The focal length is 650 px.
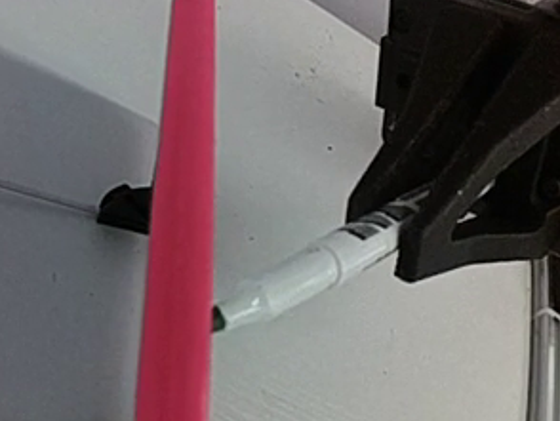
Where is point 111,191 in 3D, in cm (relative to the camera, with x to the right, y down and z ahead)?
(-10.8, -1.2, 40.6)

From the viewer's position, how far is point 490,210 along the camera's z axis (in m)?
0.18

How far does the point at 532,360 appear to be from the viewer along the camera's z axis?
55.1 centimetres

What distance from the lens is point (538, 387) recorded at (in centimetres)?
52.5

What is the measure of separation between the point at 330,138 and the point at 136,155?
7.69 inches

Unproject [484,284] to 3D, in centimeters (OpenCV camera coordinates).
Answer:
(18.8, 6.6, 57.3)

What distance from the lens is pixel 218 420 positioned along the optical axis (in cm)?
36.4

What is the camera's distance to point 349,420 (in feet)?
1.35

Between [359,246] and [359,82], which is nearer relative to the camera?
[359,246]

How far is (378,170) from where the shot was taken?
0.497 feet

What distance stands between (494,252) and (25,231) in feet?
0.96

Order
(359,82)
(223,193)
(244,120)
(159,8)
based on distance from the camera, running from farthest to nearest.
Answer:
1. (359,82)
2. (159,8)
3. (244,120)
4. (223,193)

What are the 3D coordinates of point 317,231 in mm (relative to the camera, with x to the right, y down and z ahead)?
(29, 16, 500)

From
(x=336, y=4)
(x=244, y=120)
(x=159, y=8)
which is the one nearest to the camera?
(x=244, y=120)

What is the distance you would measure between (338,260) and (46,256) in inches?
11.44

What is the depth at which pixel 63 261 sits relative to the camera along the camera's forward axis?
1.233 ft

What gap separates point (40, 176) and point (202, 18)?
13.66 inches

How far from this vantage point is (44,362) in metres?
0.33

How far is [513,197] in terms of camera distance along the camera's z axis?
0.603 feet

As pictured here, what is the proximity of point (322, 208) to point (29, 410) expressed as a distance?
0.28 meters

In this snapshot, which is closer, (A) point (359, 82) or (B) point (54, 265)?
(B) point (54, 265)

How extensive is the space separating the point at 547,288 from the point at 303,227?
0.907 feet

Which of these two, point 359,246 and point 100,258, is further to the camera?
point 100,258
